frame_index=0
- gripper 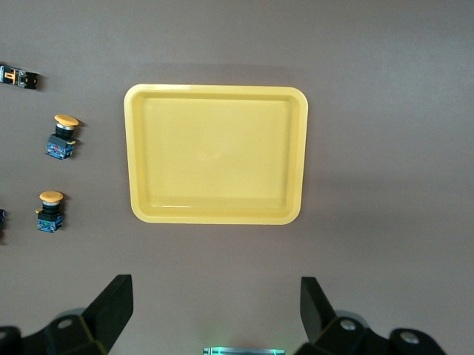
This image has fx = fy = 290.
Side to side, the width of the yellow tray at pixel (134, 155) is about thirty-three centimetres.
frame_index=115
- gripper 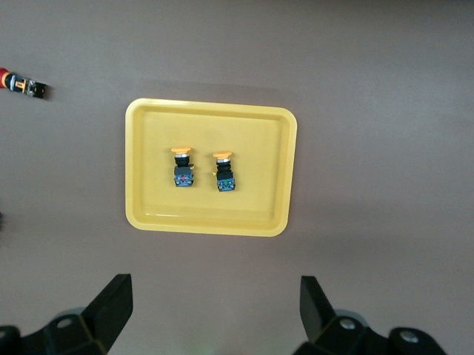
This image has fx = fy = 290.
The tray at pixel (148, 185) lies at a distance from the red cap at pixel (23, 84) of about thirty centimetres.
